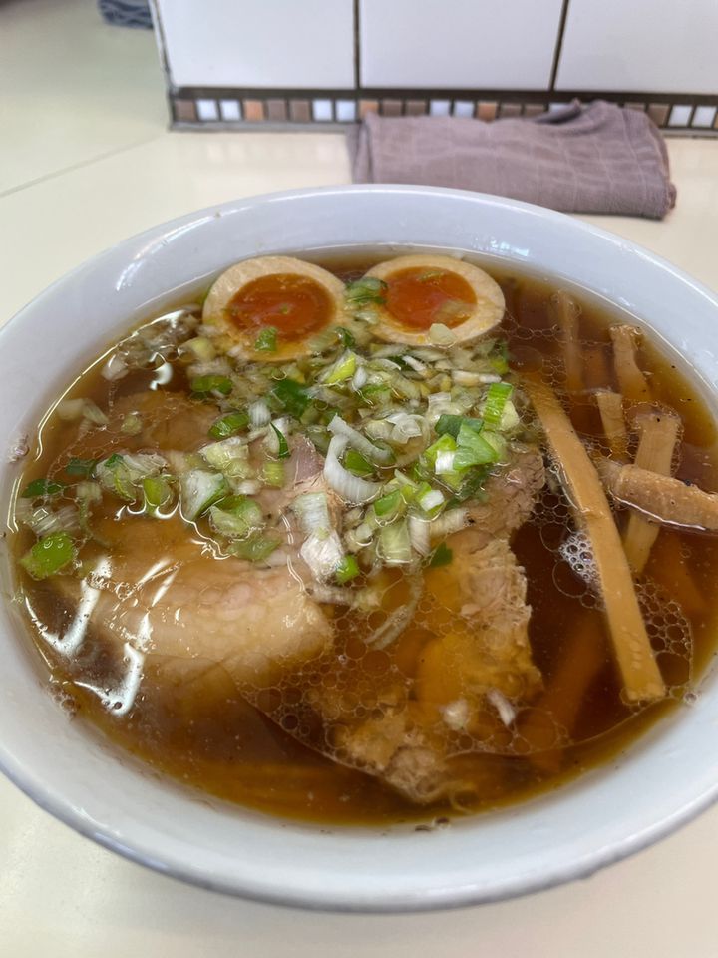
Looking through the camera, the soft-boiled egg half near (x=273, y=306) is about 295 mm away.
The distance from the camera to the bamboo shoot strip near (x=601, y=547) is 230 mm.
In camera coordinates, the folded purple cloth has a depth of 363 mm.
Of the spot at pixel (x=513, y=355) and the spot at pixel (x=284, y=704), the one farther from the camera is the spot at pixel (x=513, y=355).
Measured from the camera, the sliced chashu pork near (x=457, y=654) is 216 mm away.
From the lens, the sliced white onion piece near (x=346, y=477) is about 240 mm away.
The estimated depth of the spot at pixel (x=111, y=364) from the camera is 276 mm.
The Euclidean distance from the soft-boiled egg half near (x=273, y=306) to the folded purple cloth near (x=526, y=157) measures 136 mm.
